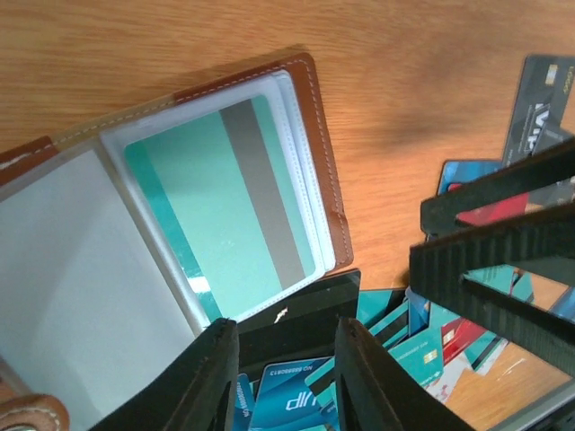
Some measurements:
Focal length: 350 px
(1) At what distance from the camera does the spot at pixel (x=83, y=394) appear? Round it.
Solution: 13 cm.
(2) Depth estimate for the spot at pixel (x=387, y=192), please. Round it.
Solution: 19 cm.
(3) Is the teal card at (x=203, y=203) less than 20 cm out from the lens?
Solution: Yes.
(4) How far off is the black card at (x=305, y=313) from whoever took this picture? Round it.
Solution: 19 cm.
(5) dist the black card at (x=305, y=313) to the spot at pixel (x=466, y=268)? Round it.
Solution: 11 cm.
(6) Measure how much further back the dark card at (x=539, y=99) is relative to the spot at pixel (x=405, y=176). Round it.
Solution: 3 cm.
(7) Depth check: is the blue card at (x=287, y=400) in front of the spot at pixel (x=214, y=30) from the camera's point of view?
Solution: No.
